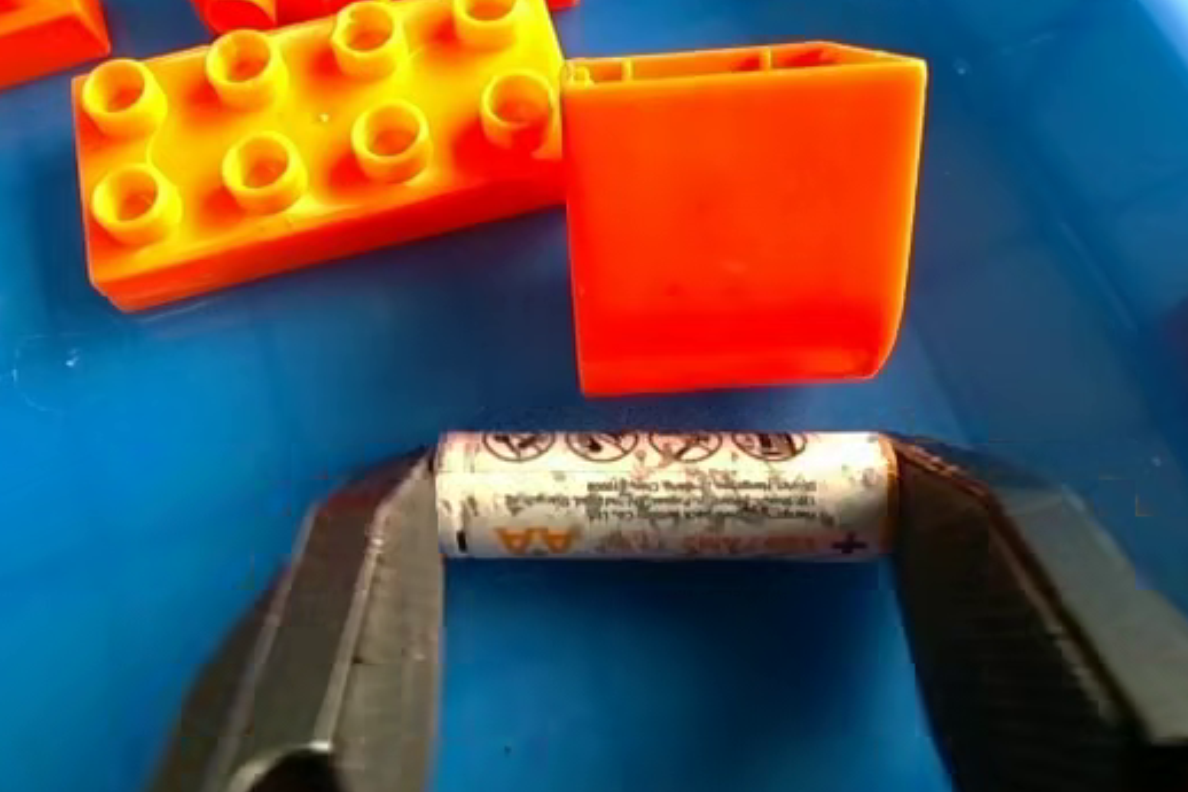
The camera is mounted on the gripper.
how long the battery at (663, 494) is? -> The longest visible dimension of the battery at (663, 494) is 0.046 metres.
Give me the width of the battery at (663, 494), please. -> From the image, the width of the battery at (663, 494) is estimated at 0.013 metres.
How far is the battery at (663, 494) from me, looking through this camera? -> Seen from the camera, the battery at (663, 494) lies at a depth of 0.091 metres.
